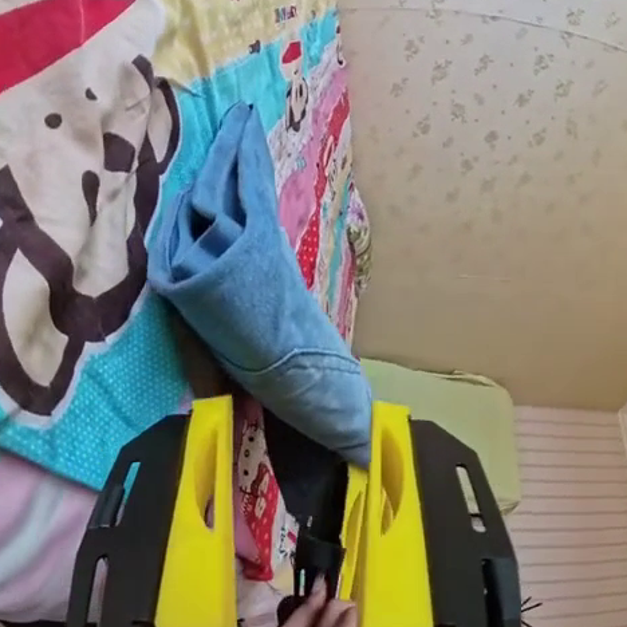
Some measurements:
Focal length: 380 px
The depth of pixel <571, 349> is 2.472 m.
Looking through the camera, pixel <184, 78> is about 0.273 m away.
The distance separating pixel <312, 248> and pixel <90, 382> is roughly 0.714 m.
Out of pixel <523, 182> and pixel <10, 535>, the one further from the camera is pixel <523, 182>.
Going straight from pixel <571, 349> to pixel <523, 182> covers 1.455 m.
The camera is separated from pixel <410, 99> by 1.565 m.
Of the pair pixel <312, 248> and pixel <90, 382>, the one farther out is pixel <312, 248>.
Between pixel <410, 99> and pixel <10, 535>, the distance is 1.880 m.
